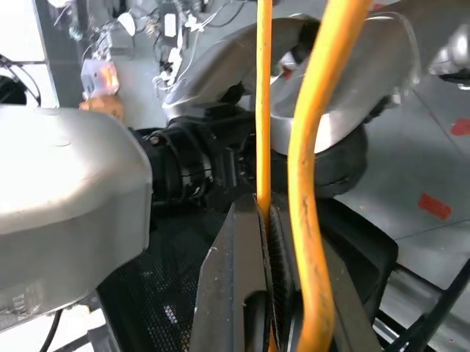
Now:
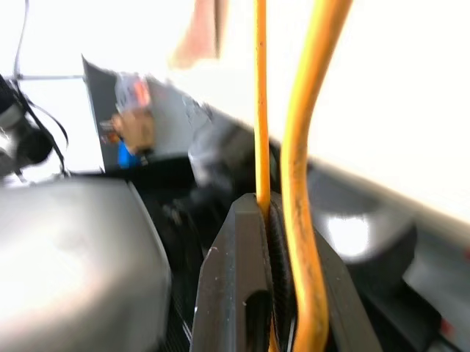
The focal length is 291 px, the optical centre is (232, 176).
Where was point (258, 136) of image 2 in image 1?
moved
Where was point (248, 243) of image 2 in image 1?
on the gripper
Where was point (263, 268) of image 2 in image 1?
on the gripper
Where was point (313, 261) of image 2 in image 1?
on the gripper
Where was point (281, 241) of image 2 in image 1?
on the gripper
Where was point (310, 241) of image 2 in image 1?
on the gripper
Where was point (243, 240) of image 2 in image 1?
on the gripper
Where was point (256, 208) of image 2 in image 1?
on the gripper
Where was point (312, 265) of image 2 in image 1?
on the gripper
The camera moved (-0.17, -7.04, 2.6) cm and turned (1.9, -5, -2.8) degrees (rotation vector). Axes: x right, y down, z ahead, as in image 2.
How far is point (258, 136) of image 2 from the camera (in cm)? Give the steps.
In image 1: it moved, so can't triangulate
Depth by eye ≈ 8.6 cm
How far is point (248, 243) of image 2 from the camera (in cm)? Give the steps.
In image 1: it moves with the camera, so can't triangulate
Depth by eye ≈ 6.6 cm
